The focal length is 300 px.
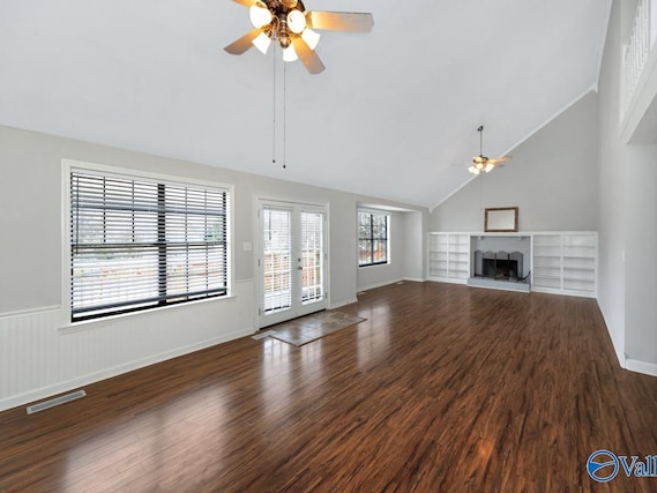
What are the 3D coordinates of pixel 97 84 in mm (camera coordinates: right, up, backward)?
(-1972, 1383, -2594)

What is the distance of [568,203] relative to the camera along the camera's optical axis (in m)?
7.02

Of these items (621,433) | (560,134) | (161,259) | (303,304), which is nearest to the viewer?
(621,433)

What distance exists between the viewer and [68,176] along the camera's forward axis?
2944 millimetres

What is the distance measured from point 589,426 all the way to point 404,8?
399 cm

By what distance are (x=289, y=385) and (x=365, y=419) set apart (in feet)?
2.98

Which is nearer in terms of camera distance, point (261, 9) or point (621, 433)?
point (261, 9)

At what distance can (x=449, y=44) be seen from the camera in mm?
3553

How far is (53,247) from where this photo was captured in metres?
2.89

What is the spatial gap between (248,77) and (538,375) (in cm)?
429

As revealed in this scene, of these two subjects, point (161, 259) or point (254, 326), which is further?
point (254, 326)

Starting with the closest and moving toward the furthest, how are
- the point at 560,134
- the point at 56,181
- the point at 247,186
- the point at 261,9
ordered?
the point at 261,9 < the point at 56,181 < the point at 247,186 < the point at 560,134

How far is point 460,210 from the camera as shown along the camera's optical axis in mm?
8658

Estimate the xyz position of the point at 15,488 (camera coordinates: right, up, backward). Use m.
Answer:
(-1.87, -1.45, -1.83)

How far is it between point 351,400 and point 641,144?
12.5ft

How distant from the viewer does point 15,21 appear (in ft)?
6.78

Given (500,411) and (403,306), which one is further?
(403,306)

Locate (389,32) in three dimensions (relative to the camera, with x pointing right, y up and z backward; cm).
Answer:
(64, 223, -307)

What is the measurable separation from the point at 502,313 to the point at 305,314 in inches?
145

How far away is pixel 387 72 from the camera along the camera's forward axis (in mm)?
3547

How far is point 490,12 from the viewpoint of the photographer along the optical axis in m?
3.34

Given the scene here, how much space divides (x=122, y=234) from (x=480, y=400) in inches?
158

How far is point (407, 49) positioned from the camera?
11.0 feet
